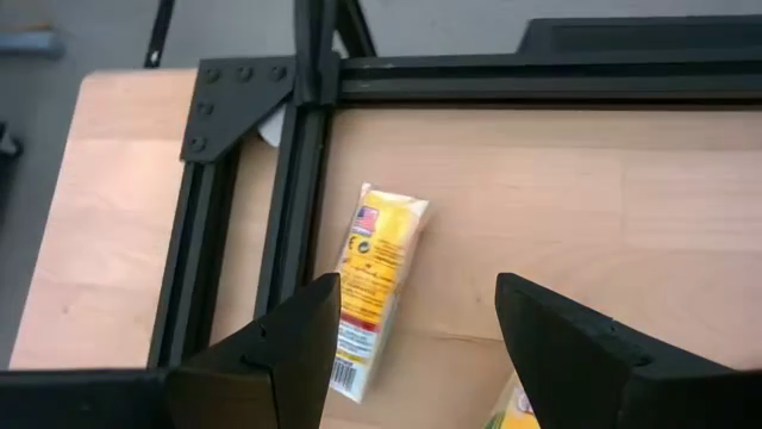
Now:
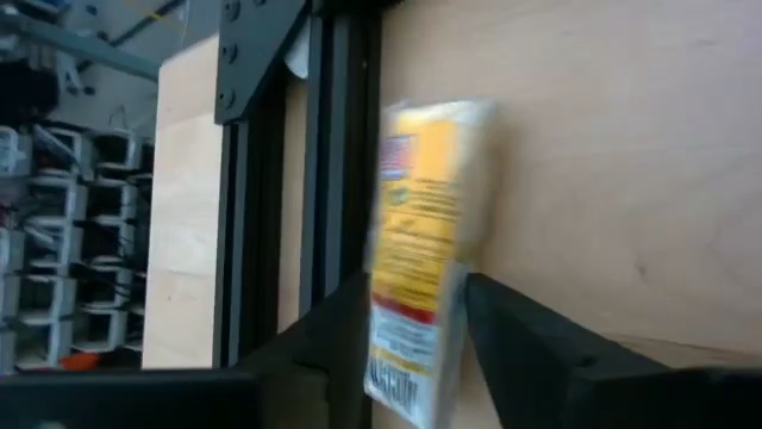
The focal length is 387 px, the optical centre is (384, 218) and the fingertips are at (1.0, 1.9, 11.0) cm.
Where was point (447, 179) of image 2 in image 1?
[397, 243]
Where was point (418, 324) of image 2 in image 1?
[363, 331]
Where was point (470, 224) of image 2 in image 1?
[404, 272]
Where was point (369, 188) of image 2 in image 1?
[315, 234]
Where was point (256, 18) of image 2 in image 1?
[237, 90]
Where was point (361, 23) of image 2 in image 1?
[325, 119]
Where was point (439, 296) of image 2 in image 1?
[381, 314]
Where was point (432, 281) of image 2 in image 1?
[379, 305]
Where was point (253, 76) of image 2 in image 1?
[228, 133]
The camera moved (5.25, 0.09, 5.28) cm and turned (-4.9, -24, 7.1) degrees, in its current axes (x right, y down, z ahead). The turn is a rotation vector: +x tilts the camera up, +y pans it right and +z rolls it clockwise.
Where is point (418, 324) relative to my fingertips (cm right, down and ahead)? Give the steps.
Same point in image 1: (363, 331)
Lens distortion: small
Corrected for the turn = (363, 331) rotated by (4.9, 24, -7.1) degrees = (543, 294)
Parallax in x = 543 - 418 = 125 px
Pixels from centre = 543 - 384 = 159 px
Depth = (focal length × move right - pixels from centre × move ahead) / parallax = (387 × 5.25 - 159 × 5.28) / 125 = (2031.75 - 839.52) / 125 = 1192.23 / 125 = 9.5 cm
Right of the camera = (x - centre x) × depth / focal length = (418 - 384) × 9.5 / 387 = 0.8 cm
Down from the camera = (y - centre y) × depth / focal length = (324 - 218) × 9.5 / 387 = 2.6 cm
Offset = (right, down, depth) - fingertips = (0.8, 2.6, 9.5) - (1.0, 1.9, 11.0) = (-0.2, 0.7, -1.5) cm
Between the fingers? yes
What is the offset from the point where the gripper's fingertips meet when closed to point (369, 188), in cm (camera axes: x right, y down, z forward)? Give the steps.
Same point in image 1: (315, 234)
Lens distortion: small
Corrected for the turn = (315, 234) rotated by (4.9, 24, -7.1) degrees = (480, 199)
Parallax in x = 480 - 369 = 111 px
Pixels from centre = 480 - 384 = 96 px
Depth = (focal length × move right - pixels from centre × move ahead) / parallax = (387 × 5.25 - 96 × 5.28) / 111 = (2031.75 - 506.88) / 111 = 1524.87 / 111 = 13.7 cm
Right of the camera = (x - centre x) × depth / focal length = (369 - 384) × 13.7 / 387 = -0.5 cm
Down from the camera = (y - centre y) × depth / focal length = (188 - 218) × 13.7 / 387 = -1.1 cm
Offset = (right, down, depth) - fingertips = (-0.5, -1.1, 13.7) - (1.0, 1.9, 11.0) = (-1.5, -3.0, 2.7) cm
Between the fingers? no
